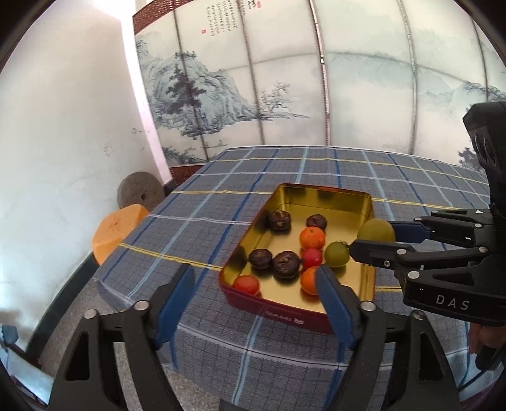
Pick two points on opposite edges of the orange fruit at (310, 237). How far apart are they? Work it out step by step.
Real size ≈ 3.8 cm
Endpoints: (299, 237), (325, 238)
Apparent size = √((325 - 299)² + (238 - 237)²) = 26 px
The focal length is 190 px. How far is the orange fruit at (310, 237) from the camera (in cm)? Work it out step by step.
Distance = focal length · real size / apparent size = 190 · 3.8 / 26 = 27.8 cm
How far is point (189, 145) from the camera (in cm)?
150.7
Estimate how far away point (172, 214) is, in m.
0.436
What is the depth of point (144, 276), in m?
0.290
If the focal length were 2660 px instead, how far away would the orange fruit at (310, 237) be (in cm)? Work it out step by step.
Distance = focal length · real size / apparent size = 2660 · 3.8 / 26 = 388.8 cm
